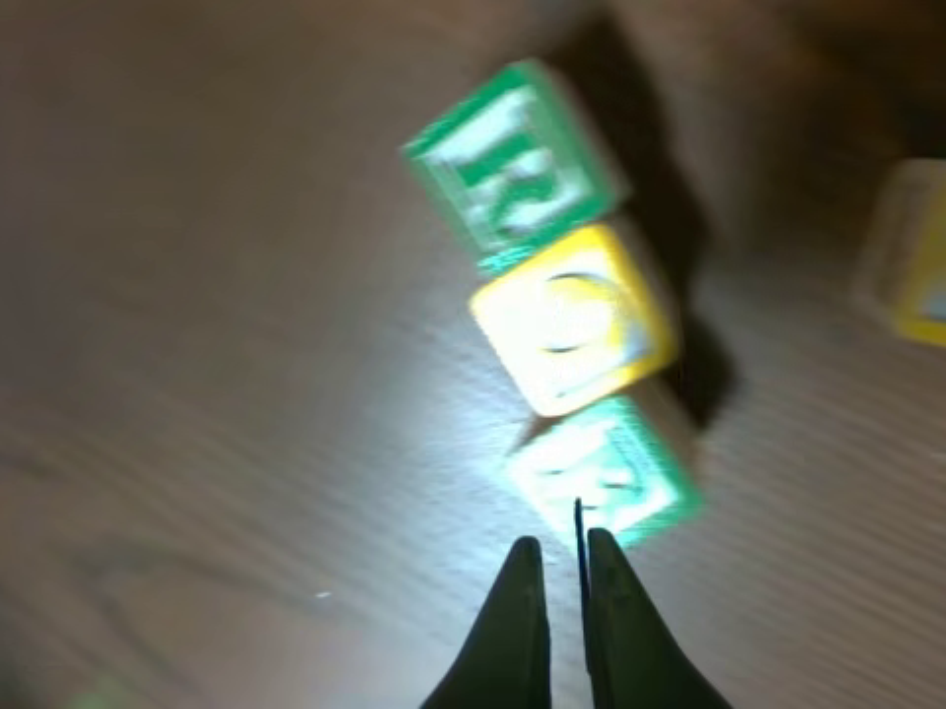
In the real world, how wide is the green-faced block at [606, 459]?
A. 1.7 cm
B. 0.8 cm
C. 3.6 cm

C

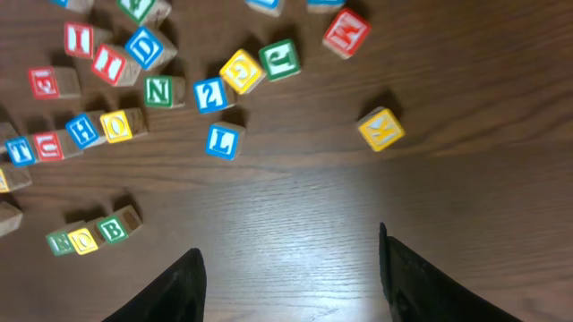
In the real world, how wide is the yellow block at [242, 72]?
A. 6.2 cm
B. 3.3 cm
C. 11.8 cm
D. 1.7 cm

B

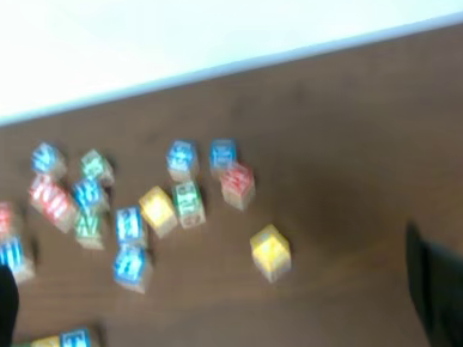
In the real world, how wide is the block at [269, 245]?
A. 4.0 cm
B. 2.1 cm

A

